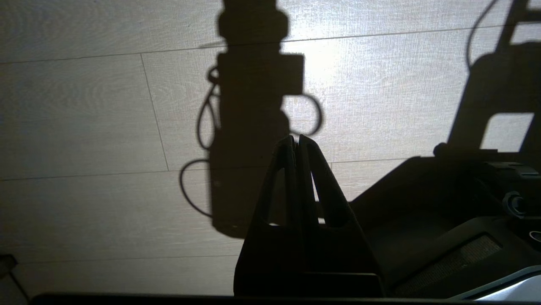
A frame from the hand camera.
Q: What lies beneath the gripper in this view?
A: A light-coloured floor lies beneath the gripper.
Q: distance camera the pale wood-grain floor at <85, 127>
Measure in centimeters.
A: 46.3 cm
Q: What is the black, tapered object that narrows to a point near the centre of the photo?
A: A robot gripper
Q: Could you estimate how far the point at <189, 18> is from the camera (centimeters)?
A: 39.1 cm
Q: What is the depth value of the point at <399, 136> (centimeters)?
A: 45.3 cm
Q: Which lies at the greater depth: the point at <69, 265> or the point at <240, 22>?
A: The point at <69, 265>
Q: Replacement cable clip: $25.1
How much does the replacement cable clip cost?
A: The replacement cable clip costs $25.1.
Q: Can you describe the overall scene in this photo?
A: The camera looks down at a light floor laid in long panels with thin dark seams. A dark, tapered gripper reaches in from the bottom, and a large shadow with looping cable shapes falls across the middle. More dark equipment fills the lower right corner.
